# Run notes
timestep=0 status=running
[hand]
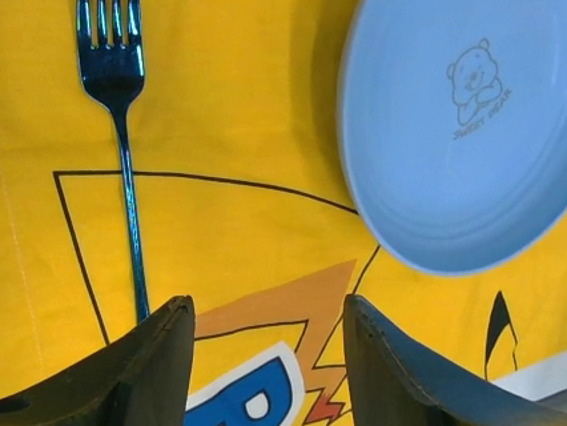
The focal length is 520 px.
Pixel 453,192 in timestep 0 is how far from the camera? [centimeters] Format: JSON {"estimate_cm": 30.0}
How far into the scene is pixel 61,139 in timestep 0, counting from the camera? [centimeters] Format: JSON {"estimate_cm": 19.3}
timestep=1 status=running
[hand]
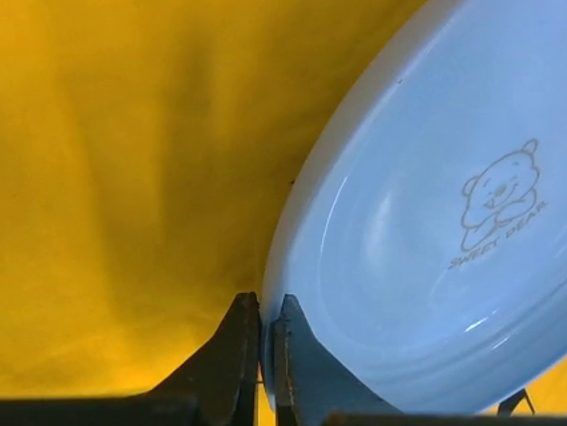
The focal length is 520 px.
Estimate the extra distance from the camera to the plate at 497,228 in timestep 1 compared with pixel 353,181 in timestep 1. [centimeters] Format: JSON {"estimate_cm": 4.8}
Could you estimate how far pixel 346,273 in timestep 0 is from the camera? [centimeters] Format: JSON {"estimate_cm": 28.5}
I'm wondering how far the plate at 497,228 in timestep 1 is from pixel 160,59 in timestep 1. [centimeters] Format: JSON {"estimate_cm": 13.4}
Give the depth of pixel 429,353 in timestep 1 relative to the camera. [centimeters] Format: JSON {"estimate_cm": 20.9}
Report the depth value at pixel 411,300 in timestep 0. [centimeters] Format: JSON {"estimate_cm": 31.8}
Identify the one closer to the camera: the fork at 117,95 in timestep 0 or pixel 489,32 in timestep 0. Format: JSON {"estimate": "fork at 117,95 in timestep 0"}
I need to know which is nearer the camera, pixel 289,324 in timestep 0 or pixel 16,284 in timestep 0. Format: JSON {"estimate": "pixel 16,284 in timestep 0"}
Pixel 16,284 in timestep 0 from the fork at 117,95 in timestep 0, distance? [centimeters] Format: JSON {"estimate_cm": 8.5}
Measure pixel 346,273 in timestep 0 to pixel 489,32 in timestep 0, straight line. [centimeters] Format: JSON {"estimate_cm": 14.5}
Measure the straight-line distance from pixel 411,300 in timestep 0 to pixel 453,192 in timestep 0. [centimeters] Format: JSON {"estimate_cm": 7.0}
